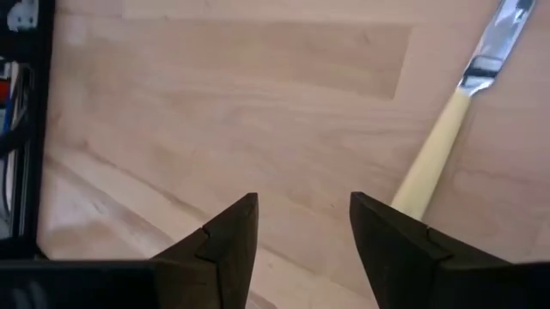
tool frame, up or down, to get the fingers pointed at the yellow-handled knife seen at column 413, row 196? It's down in the gripper's frame.
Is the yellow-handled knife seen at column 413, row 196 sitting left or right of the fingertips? Right!
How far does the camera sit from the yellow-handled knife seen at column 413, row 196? Close to 17.9 centimetres.
